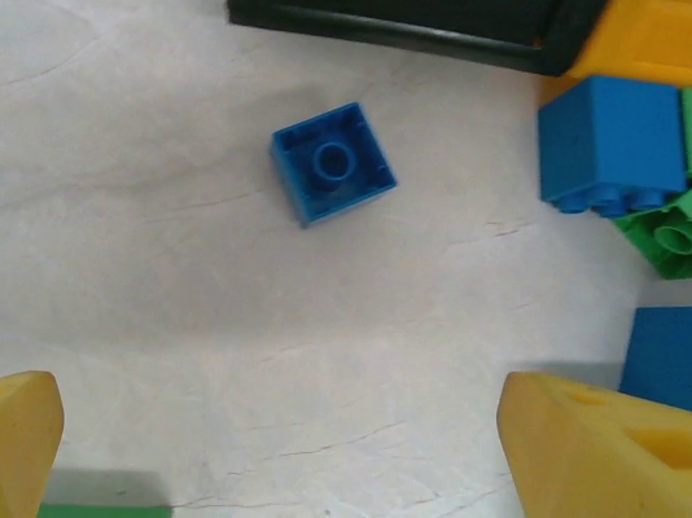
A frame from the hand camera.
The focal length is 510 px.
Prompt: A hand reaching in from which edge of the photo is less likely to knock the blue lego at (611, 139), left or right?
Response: left

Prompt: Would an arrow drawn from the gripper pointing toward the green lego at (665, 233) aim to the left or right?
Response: right

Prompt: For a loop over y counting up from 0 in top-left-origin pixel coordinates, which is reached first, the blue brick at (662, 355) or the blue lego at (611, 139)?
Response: the blue lego

